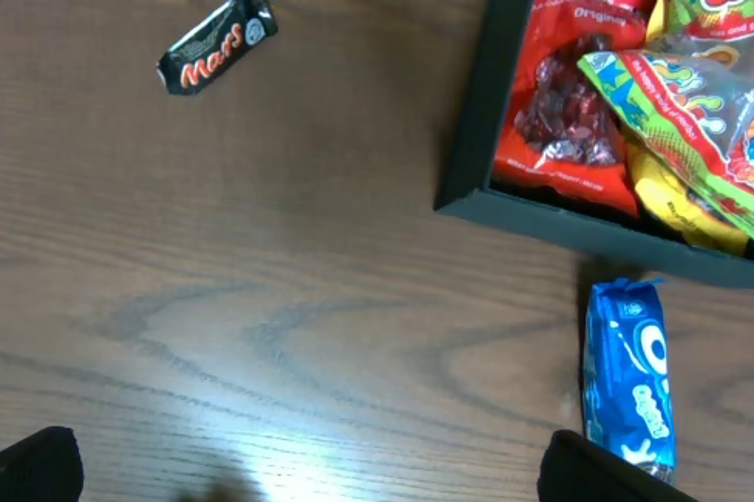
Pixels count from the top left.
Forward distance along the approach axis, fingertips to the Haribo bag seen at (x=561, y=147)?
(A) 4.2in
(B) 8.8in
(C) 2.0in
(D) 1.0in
(B) 8.8in
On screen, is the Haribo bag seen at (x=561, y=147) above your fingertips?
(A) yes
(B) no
(A) yes
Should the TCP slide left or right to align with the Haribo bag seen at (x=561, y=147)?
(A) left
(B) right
(B) right
